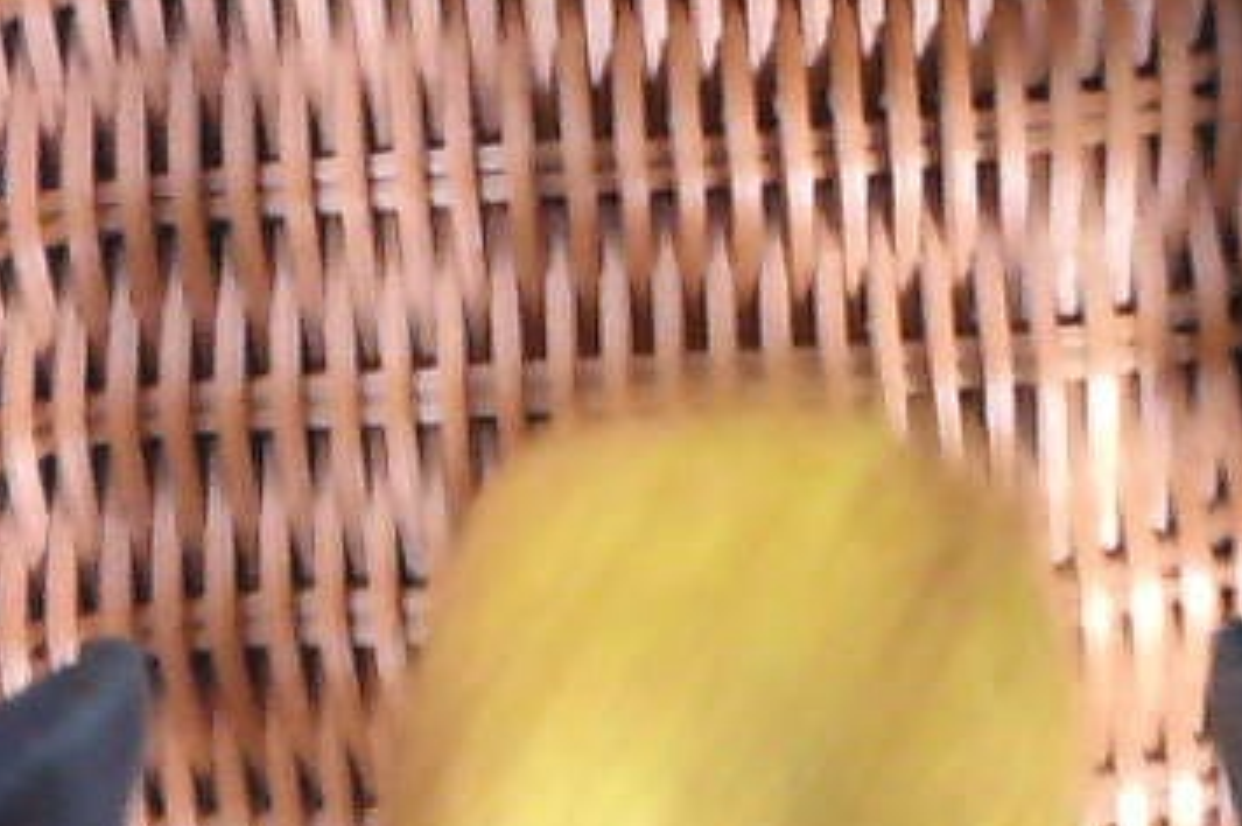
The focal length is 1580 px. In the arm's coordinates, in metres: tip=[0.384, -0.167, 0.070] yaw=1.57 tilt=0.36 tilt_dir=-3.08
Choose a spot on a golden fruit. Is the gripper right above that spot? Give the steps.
Golden fruit: at (729, 796)
Where the gripper would land: (697, 674)
Offset right in the picture ≈ 0.003 m
Offset up in the picture ≈ -0.006 m
Picture right, in the arm's axes = (cos(yaw), sin(yaw)) = (cos(1.57), sin(1.57)) = (0.001, 1.000)
Picture up, in the arm's axes = (-sin(yaw), cos(yaw)) = (-1.000, 0.001)
Move = offset right × picture right + offset up × picture up = 0.003 × (0.001, 1.000) + (-0.006) × (-1.000, 0.001) = (0.006, 0.003) m
Target = tip + move = (0.384, -0.167) + (0.006, 0.003) = (0.390, -0.164) m
Distance to move = √(0.006² + 0.003²) = 0.007 m
Lined up (within 0.02 m)? 0.007 < 0.02, so yes
